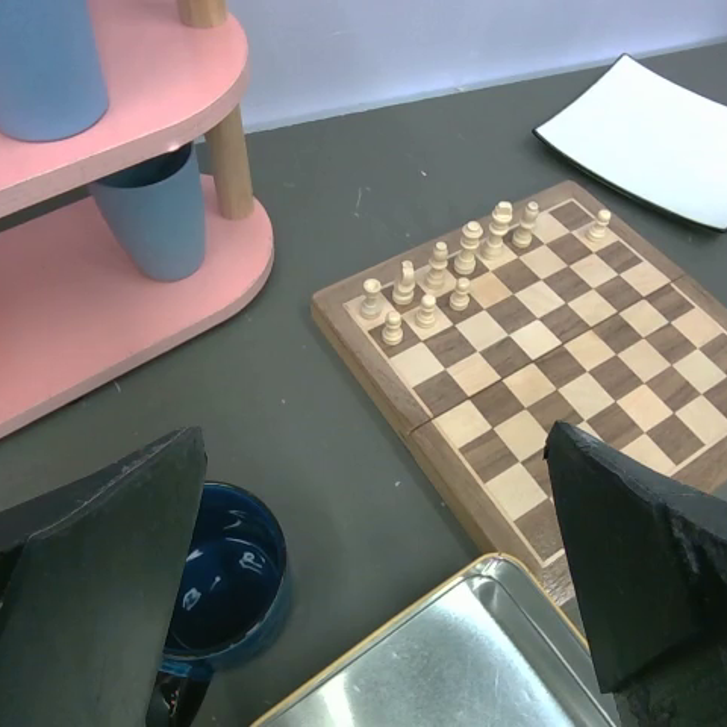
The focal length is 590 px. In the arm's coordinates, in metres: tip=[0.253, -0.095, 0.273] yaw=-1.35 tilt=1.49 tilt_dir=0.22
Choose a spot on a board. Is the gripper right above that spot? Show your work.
Board: pixel (585, 332)
Spot straight below the gripper: (362, 642)
Error right in the picture: about 0.172 m
Error up in the picture: about 0.221 m
Picture right, in the arm's axes = (cos(yaw), sin(yaw)) = (cos(-1.35), sin(-1.35)) = (0.219, -0.976)
Picture up, in the arm's axes = (-sin(yaw), cos(yaw)) = (0.976, 0.219)
Move = error right * picture right + error up * picture up = 0.172 * (0.219, -0.976) + 0.221 * (0.976, 0.219) = (0.253, -0.119) m
New position = tip + move = (0.253, -0.095) + (0.253, -0.119) = (0.506, -0.214) m
Distance to move = sqrt(0.253^2 + (-0.119)^2) = 0.280 m
Lined up (within 0.02 m)? 0.280 >= 0.02, so no
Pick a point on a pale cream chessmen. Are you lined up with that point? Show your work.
Pale cream chessmen: pixel (464, 265)
Spot straight below the gripper: (362, 642)
Error right in the picture: about 0.078 m
Error up in the picture: about 0.280 m
Picture right, in the arm's axes = (cos(yaw), sin(yaw)) = (cos(-1.35), sin(-1.35)) = (0.219, -0.976)
Picture up, in the arm's axes = (-sin(yaw), cos(yaw)) = (0.976, 0.219)
Move = error right * picture right + error up * picture up = 0.078 * (0.219, -0.976) + 0.280 * (0.976, 0.219) = (0.290, -0.015) m
New position = tip + move = (0.253, -0.095) + (0.290, -0.015) = (0.543, -0.110) m
Distance to move = sqrt(0.290^2 + (-0.015)^2) = 0.290 m
Lined up (within 0.02 m)? 0.290 >= 0.02, so no
